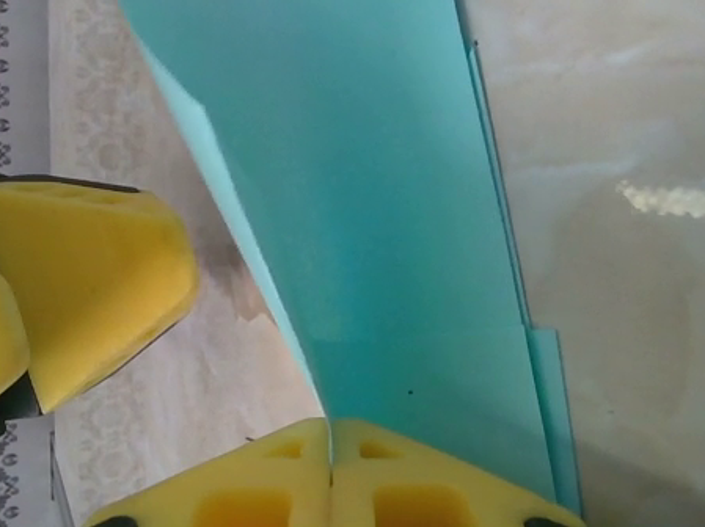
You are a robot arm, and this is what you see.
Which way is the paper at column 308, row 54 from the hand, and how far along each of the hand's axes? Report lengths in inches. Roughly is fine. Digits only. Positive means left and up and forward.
+0, +2, +2
